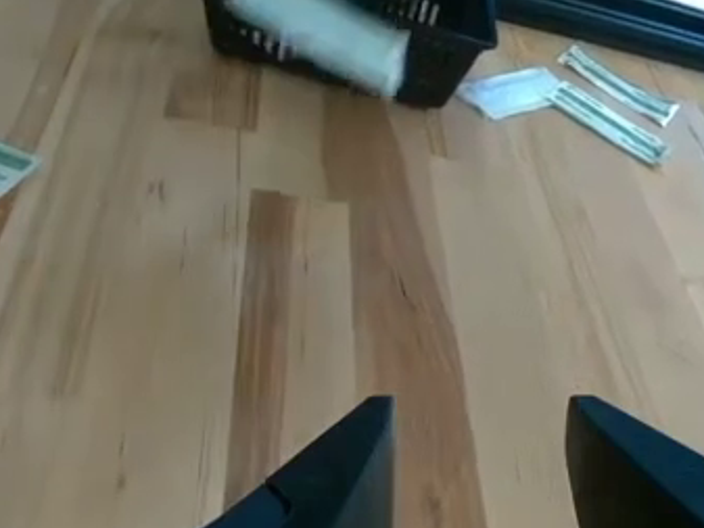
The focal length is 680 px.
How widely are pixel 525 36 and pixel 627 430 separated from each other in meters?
0.453

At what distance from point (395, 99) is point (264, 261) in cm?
14.7

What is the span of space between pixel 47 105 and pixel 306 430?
195 mm

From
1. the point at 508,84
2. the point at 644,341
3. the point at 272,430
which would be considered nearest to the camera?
the point at 272,430

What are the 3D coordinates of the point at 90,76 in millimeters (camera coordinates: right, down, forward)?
(-123, -89, 342)

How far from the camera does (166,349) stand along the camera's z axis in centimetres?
24.7

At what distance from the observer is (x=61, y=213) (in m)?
0.279

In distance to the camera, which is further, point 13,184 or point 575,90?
point 575,90

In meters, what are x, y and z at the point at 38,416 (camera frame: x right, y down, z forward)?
(-0.098, 0.048, 0.221)

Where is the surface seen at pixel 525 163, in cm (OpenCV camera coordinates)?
(9.8, -5.6, 37.6)

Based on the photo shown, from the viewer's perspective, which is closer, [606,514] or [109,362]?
[606,514]

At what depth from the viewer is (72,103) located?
0.325m

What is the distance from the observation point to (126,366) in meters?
0.239

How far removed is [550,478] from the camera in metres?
0.241

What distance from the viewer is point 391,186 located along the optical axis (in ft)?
1.103

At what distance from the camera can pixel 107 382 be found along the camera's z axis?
0.765 ft

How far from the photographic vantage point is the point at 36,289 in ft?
0.829

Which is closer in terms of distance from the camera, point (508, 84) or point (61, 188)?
point (61, 188)

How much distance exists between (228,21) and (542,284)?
208 millimetres

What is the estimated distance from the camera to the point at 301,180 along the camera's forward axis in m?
0.325

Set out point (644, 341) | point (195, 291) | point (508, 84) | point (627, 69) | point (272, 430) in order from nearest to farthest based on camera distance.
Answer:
point (272, 430) < point (195, 291) < point (644, 341) < point (508, 84) < point (627, 69)

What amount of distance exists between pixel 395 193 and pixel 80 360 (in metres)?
0.163

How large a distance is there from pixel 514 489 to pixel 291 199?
0.527 ft
